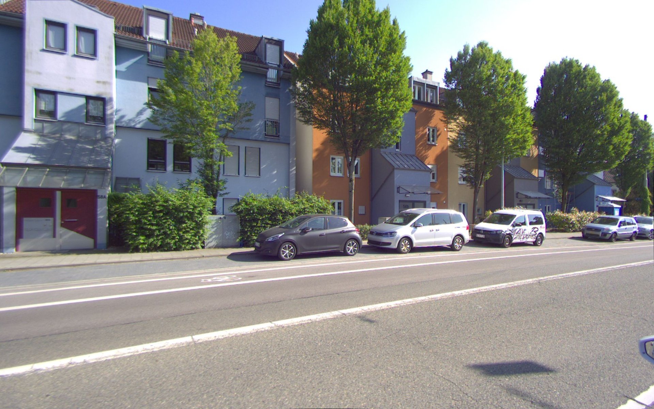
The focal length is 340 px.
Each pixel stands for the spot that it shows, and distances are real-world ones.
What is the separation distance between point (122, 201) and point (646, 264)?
17.3 meters

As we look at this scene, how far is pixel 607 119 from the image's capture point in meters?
25.9

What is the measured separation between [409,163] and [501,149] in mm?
5978

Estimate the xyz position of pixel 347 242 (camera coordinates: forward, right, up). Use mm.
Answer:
(12337, 659, -1261)

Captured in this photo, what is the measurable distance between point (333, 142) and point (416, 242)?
694 centimetres

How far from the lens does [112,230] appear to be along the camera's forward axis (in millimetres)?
13407

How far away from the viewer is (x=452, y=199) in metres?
26.0

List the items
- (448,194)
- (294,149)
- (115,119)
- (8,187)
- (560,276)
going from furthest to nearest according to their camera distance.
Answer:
(448,194) → (294,149) → (115,119) → (8,187) → (560,276)

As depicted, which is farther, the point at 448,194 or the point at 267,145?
the point at 448,194

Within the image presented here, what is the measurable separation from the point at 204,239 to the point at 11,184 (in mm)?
6428

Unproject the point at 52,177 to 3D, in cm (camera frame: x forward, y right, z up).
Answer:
(1173, -968, 98)

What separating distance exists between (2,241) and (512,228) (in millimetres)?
20792

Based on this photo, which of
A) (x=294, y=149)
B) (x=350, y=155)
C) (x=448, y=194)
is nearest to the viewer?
(x=350, y=155)

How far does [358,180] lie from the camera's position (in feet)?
72.6

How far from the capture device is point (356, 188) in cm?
2202

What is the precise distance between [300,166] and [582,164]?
22.3 m

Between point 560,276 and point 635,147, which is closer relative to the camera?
point 560,276

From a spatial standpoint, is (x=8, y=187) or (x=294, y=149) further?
(x=294, y=149)

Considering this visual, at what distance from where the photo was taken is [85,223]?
1250 cm

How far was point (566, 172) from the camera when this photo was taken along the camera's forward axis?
2814 centimetres

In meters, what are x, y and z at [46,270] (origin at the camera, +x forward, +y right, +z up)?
(8.91, -7.52, -1.62)

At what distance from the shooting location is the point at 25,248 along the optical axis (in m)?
11.7

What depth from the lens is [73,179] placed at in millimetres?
12250
